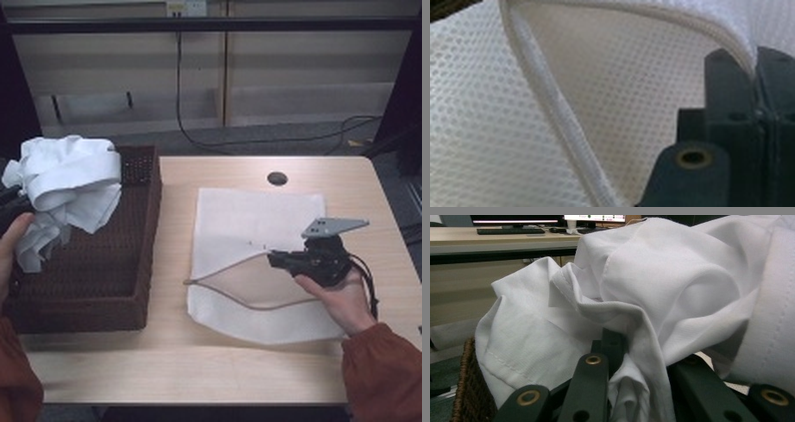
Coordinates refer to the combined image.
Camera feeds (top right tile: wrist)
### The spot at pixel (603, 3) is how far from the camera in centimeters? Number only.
14.3

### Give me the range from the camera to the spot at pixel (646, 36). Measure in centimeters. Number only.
16.8

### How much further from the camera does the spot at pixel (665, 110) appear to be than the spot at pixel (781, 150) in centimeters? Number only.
9.0

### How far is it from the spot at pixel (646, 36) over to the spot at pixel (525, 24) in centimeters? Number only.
4.3

